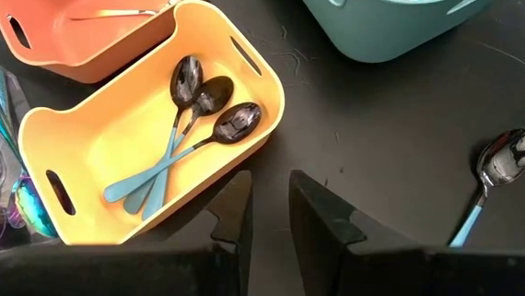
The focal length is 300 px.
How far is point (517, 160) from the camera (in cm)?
25.2
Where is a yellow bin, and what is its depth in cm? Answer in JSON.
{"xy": [95, 143], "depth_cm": 31.7}
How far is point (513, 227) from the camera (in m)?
0.253
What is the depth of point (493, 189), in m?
0.262
